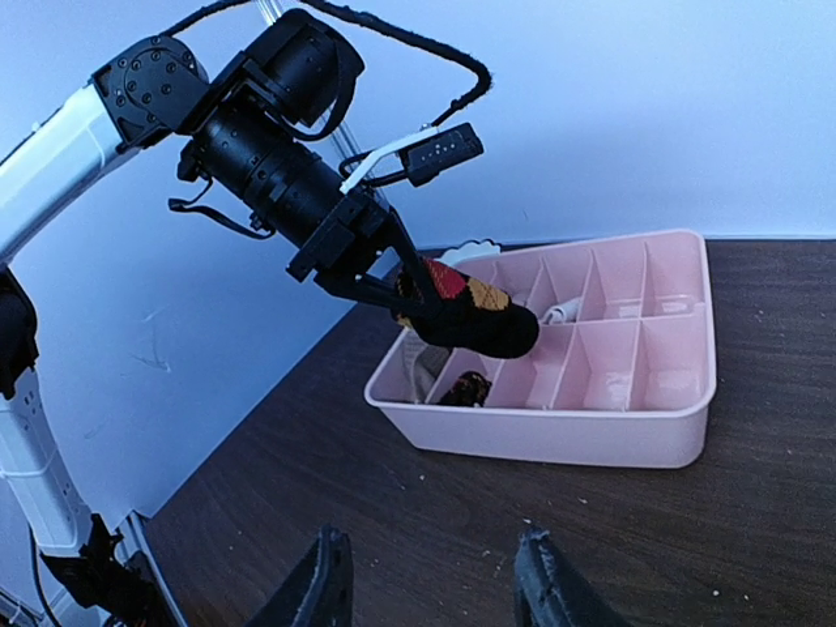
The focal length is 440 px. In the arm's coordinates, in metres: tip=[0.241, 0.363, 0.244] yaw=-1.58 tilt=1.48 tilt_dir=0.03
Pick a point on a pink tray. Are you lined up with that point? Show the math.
Pink tray: at (614, 388)
Where the gripper would land if lowered vertically: below the picture
Offset right in the picture ≈ 0.087 m
Offset up in the picture ≈ 0.246 m
Picture right, in the arm's axes = (cos(yaw), sin(yaw)) = (cos(-1.58), sin(-1.58)) = (-0.009, -1.000)
Picture up, in the arm's axes = (-sin(yaw), cos(yaw)) = (1.000, -0.009)
Move = offset right × picture right + offset up × picture up = 0.087 × (-0.009, -1.000) + 0.246 × (1.000, -0.009) = (0.245, -0.089) m
Goal = tip + move = (0.241, 0.363) + (0.245, -0.089) = (0.486, 0.274) m
Distance to move = √(0.245² + (-0.089)²) = 0.261 m
Lined up (within 0.02 m)? 0.261 ≥ 0.02, so no
